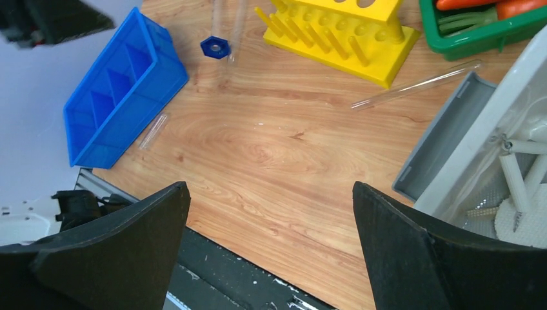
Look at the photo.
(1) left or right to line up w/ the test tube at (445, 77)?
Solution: Hmm, right.
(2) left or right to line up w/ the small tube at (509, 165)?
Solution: Hmm, right.
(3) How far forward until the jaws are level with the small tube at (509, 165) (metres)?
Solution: 0.060 m from the fingertips.
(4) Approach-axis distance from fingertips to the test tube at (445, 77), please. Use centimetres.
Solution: Around 19.3 cm to go.
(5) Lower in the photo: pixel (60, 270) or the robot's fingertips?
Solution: Pixel (60, 270) is lower in the photo.
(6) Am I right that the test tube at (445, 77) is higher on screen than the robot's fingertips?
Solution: Yes.
